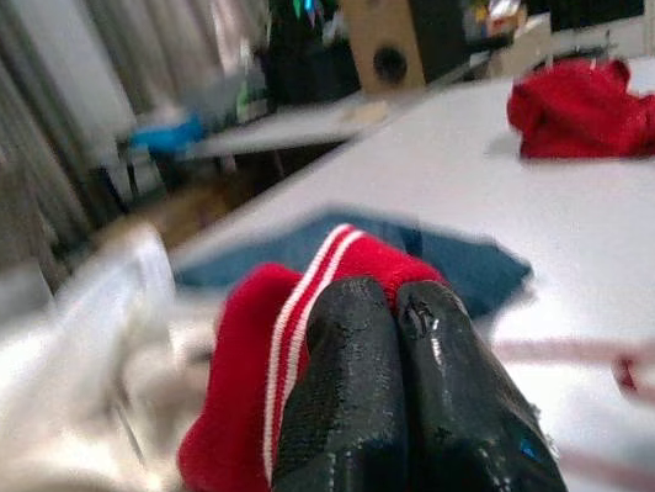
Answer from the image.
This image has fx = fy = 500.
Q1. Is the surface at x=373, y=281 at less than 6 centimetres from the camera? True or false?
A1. false

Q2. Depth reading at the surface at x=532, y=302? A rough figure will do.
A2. 41 centimetres

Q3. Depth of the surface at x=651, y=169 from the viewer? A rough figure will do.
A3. 56 centimetres

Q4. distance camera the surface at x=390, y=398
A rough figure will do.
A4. 6 centimetres

